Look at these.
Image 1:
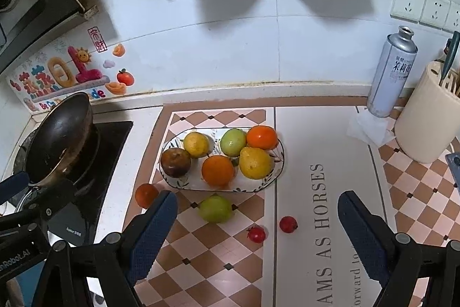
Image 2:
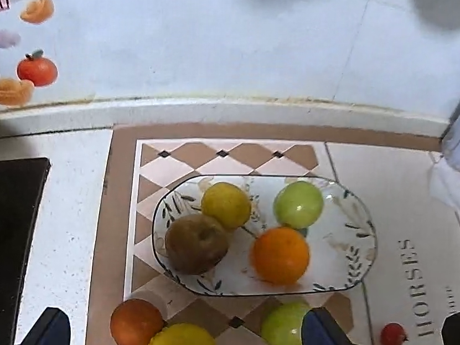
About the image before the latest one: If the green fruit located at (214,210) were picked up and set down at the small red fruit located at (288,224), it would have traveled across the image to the right.
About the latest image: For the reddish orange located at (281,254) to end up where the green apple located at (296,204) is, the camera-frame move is 2.8 cm right, 5.3 cm up and 3.3 cm forward.
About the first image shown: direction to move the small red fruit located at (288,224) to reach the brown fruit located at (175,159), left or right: left
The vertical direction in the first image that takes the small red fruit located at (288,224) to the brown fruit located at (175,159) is up.
